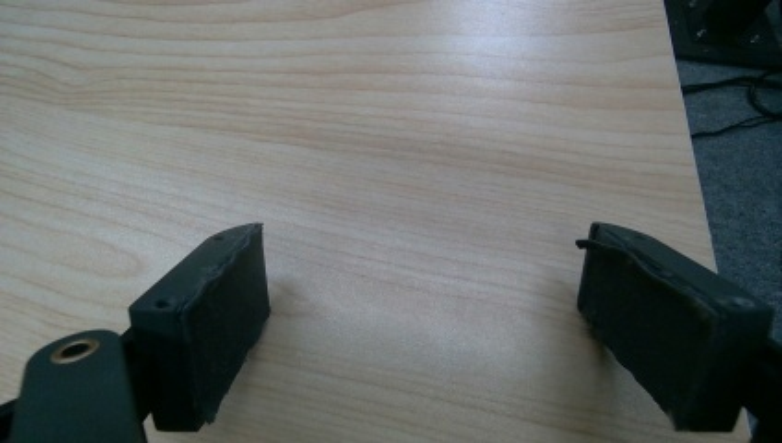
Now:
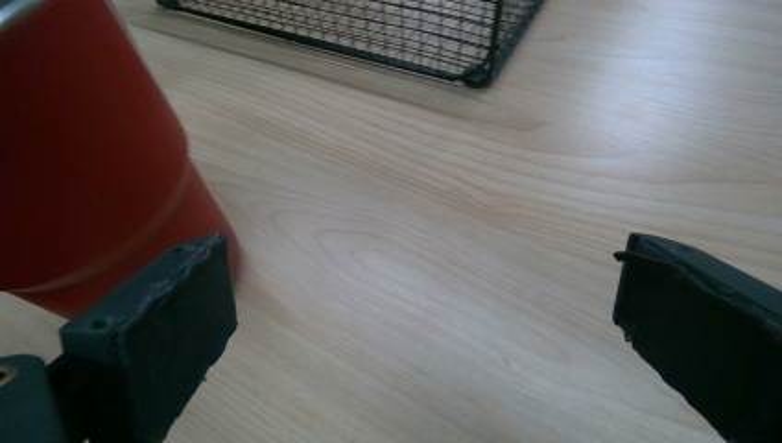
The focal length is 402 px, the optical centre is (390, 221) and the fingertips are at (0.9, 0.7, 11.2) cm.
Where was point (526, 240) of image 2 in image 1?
[124, 122]
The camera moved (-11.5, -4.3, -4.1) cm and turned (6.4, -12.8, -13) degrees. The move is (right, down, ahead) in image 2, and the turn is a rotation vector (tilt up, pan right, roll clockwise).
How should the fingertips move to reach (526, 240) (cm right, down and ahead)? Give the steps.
Match in image 1: (124, 122)
Lens distortion: small
Corrected for the turn = (124, 122) rotated by (-6.4, 12.8, 13) degrees = (262, 136)
Shift in x = 262 - 526 = -264 px
Pixels from centre = 262 - 390 = -128 px
Depth = (focal length * move right - pixels from centre * move ahead) / shift = (402 * (-11.5) - (-128) * (-4.1)) / (-264) = (-4623 - 524.8) / (-264) = -5147.8 / (-264) = 19.5 cm
Right of the camera = (x - centre x) * depth / focal length = (526 - 390) * 19.5 / 402 = 6.6 cm
Down from the camera = (y - centre y) * depth / focal length = (240 - 221) * 19.5 / 402 = 0.9 cm
Offset = (right, down, depth) - fingertips = (6.6, 0.9, 19.5) - (0.9, 0.7, 11.2) = (5.7, 0.2, 8.3) cm
Between the fingers? no
